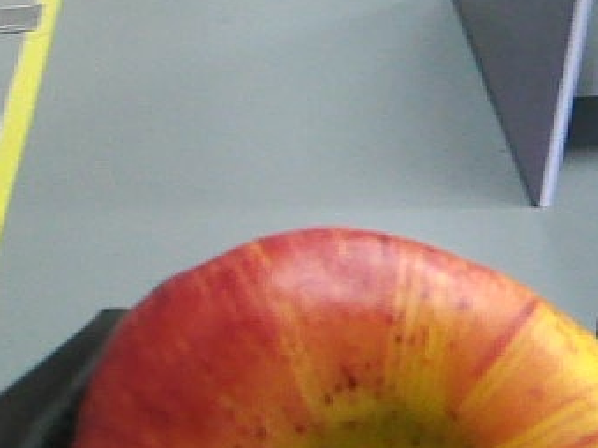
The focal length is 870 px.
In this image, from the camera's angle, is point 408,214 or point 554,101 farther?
point 408,214

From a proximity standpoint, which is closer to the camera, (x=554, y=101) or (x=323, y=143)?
(x=554, y=101)

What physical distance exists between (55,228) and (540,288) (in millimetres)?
865

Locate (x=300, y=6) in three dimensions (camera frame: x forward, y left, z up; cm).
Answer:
(210.2, -0.3, 53.3)

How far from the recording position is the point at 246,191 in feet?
5.431

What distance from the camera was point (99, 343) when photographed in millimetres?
108

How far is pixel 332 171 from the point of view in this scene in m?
1.679

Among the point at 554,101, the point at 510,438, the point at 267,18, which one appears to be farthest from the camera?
the point at 267,18

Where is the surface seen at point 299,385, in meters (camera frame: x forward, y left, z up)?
(0.093, 0.000, -0.017)

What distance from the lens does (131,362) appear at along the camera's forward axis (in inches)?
3.88

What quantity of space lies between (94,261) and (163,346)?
1.501 metres

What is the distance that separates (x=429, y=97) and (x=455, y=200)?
1.024ft

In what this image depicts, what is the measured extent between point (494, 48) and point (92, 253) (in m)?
0.881

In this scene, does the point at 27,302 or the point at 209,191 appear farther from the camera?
the point at 209,191

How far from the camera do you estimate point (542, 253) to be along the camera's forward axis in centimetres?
150.0

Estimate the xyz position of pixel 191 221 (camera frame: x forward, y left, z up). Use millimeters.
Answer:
(1610, 195, 6)

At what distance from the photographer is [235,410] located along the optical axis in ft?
0.306

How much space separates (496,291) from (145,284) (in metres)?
1.443

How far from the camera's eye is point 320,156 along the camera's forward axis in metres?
1.713

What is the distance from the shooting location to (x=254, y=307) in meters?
0.096

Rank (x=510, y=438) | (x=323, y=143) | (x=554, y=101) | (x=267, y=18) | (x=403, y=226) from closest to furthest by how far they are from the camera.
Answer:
(x=510, y=438)
(x=554, y=101)
(x=403, y=226)
(x=323, y=143)
(x=267, y=18)

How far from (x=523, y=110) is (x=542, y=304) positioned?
1561mm

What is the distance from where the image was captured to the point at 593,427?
0.093m
